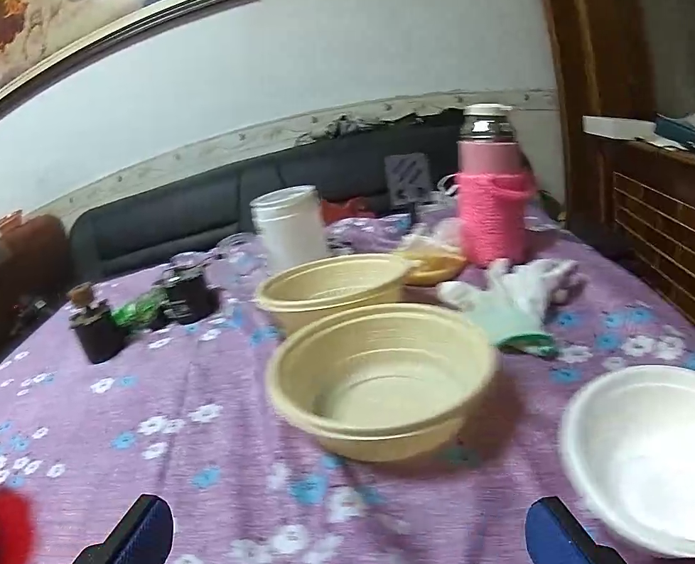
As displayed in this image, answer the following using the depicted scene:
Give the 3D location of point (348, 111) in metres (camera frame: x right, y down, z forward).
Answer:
(0.004, -0.703, 1.696)

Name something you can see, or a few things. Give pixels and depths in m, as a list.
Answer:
- pink thermos (490, 202): 0.455 m
- dark jar (188, 295): 0.505 m
- white tub (288, 231): 0.548 m
- white bowl (675, 458): 0.191 m
- black pot (96, 327): 0.459 m

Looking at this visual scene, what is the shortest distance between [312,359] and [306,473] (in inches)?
3.53

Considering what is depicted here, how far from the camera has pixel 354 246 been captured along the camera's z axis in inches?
24.53

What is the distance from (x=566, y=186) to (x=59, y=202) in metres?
2.238

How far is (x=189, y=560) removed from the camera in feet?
0.651

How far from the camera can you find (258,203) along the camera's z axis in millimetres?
558

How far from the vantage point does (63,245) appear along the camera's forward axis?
1.760 m

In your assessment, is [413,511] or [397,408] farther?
[397,408]

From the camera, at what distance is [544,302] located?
35.6cm

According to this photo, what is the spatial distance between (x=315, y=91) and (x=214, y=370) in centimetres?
154.6

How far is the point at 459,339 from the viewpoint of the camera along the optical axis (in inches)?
11.80

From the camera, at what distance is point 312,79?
165.0 centimetres

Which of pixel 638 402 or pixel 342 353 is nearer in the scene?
pixel 638 402

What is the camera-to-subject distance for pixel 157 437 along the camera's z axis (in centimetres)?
31.2

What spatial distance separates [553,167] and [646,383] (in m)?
1.790

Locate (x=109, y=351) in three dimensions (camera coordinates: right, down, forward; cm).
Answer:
(-28.9, 7.2, 47.0)

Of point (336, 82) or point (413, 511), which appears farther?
point (336, 82)
